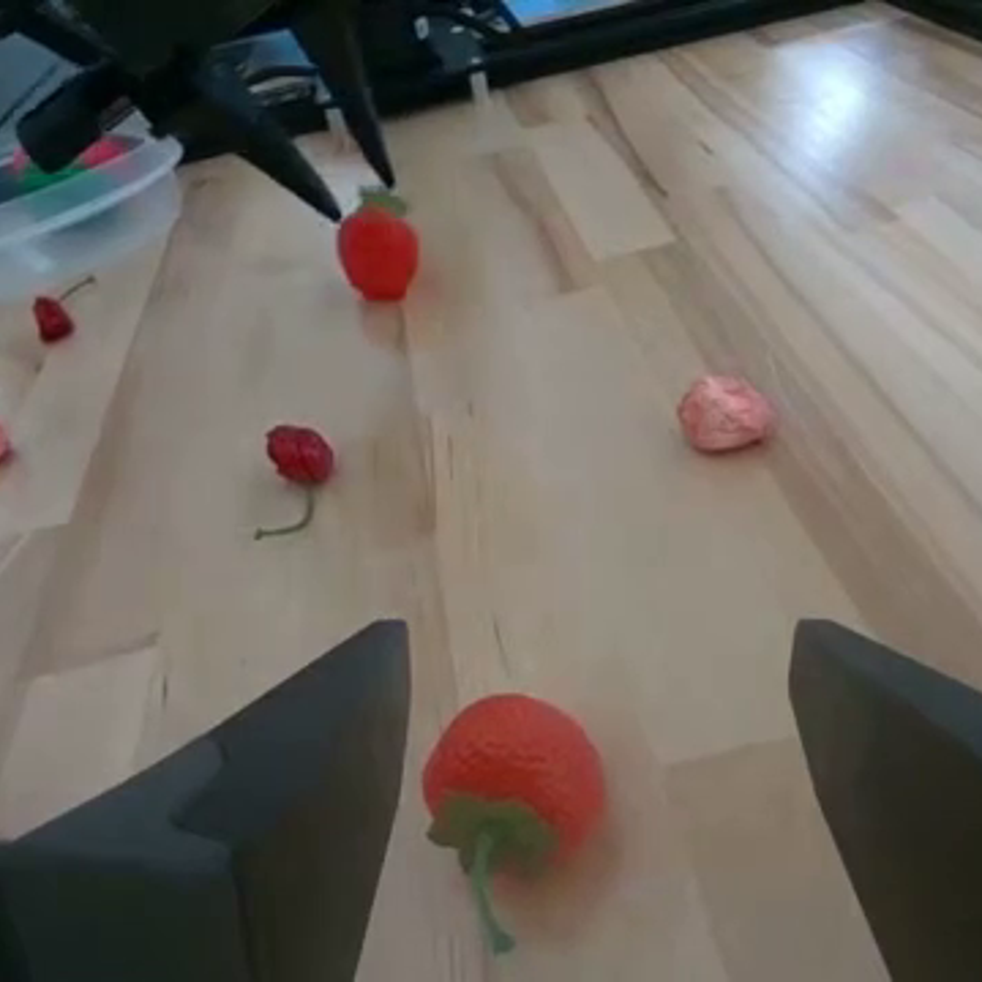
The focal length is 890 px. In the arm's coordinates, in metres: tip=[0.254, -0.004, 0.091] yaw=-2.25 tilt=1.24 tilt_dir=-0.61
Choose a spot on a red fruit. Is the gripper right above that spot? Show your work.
Red fruit: pixel (377, 235)
Spot straight below the gripper: below the picture
Offset right in the picture: about -0.097 m
Offset up in the picture: about 0.323 m
Picture right, in the arm's axes = (cos(yaw), sin(yaw)) = (cos(-2.25), sin(-2.25)) = (-0.628, -0.778)
Picture up, in the arm's axes = (-sin(yaw), cos(yaw)) = (0.778, -0.628)
Move = offset right * picture right + offset up * picture up = -0.097 * (-0.628, -0.778) + 0.323 * (0.778, -0.628) = (0.312, -0.127) m
Goal = tip + move = (0.254, -0.004) + (0.312, -0.127) = (0.566, -0.131) m
Length of the move = sqrt(0.312^2 + (-0.127)^2) = 0.337 m
Lined up (within 0.02 m)? 0.337 >= 0.02, so no
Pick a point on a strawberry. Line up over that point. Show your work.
Strawberry: pixel (516, 767)
Spot straight below the gripper: below the picture
Offset right in the picture: about -0.029 m
Offset up in the picture: about 0.036 m
Picture right, in the arm's axes = (cos(yaw), sin(yaw)) = (cos(-2.25), sin(-2.25)) = (-0.628, -0.778)
Picture up, in the arm's axes = (-sin(yaw), cos(yaw)) = (0.778, -0.628)
Move = offset right * picture right + offset up * picture up = -0.029 * (-0.628, -0.778) + 0.036 * (0.778, -0.628) = (0.046, 0.000) m
Goal = tip + move = (0.254, -0.004) + (0.046, 0.000) = (0.300, -0.004) m
Length of the move = sqrt(0.046^2 + 0.000^2) = 0.046 m
Lined up already (within 0.02 m)? 0.046 >= 0.02, so no
